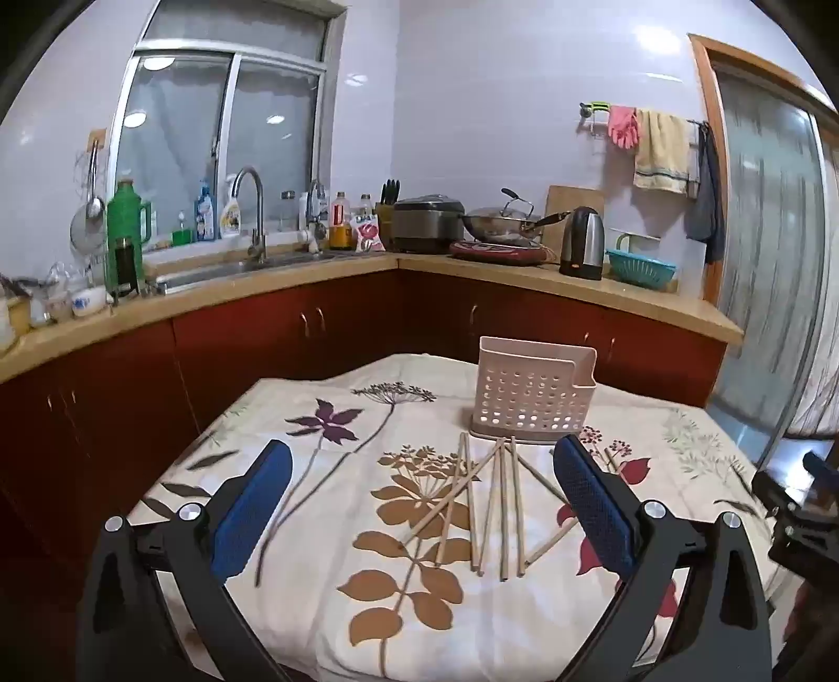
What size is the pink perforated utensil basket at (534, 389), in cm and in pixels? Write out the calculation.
Actual span ≈ 15.6 cm
Edge pixels: (529, 442), (540, 342)
Apparent span = √((540 - 529)² + (442 - 342)²) = 101 px
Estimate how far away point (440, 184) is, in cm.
152.0
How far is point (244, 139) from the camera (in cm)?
110.2
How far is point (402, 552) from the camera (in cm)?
29.2
